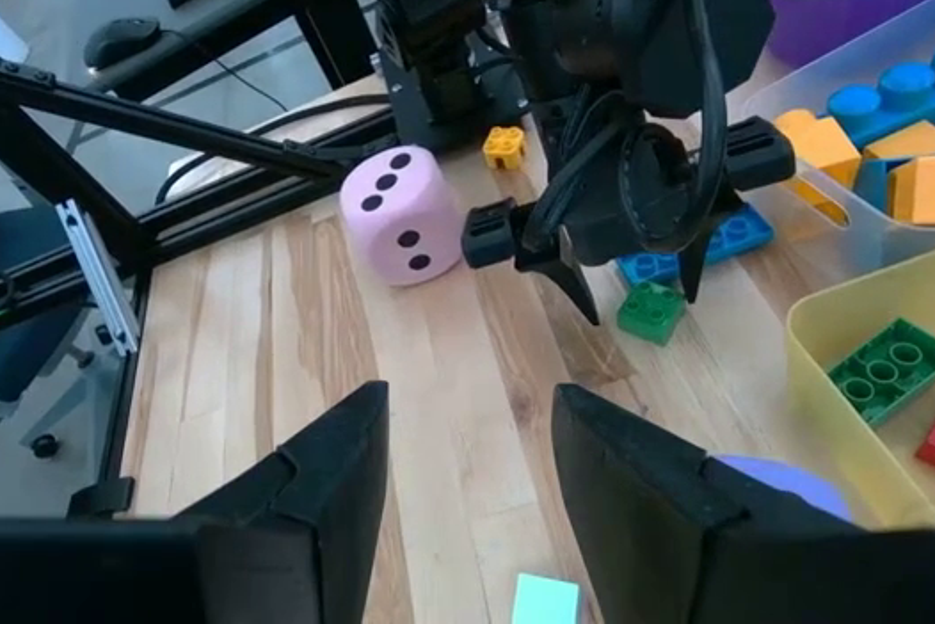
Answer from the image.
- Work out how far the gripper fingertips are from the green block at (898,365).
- 30.3 cm
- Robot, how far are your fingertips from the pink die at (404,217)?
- 31.8 cm
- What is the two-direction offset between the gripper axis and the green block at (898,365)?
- 23.7 cm to the right; 7.7 cm down
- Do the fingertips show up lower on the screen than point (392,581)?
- no
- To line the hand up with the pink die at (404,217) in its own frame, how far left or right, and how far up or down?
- 2.3 cm to the left; 3.0 cm down
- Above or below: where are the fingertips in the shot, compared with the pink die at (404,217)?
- below
